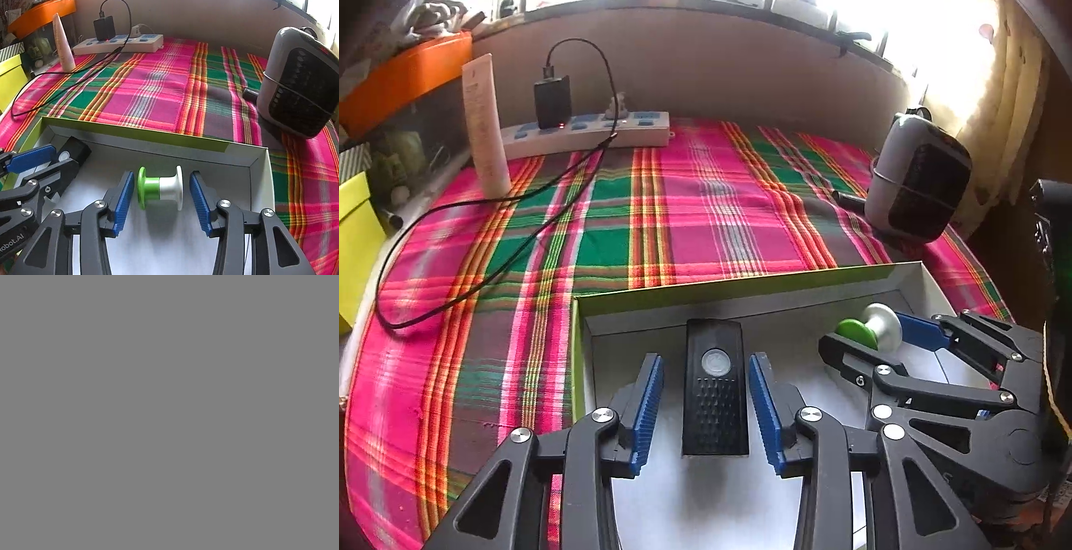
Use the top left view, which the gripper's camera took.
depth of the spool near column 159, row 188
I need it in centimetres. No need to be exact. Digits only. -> 10
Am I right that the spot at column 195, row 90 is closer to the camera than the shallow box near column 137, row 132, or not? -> nope
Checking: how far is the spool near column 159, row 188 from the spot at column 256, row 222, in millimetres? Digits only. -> 66
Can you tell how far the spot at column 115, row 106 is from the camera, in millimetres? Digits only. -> 187
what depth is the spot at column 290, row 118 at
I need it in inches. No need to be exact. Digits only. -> 6
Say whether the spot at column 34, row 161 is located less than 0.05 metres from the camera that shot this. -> nope
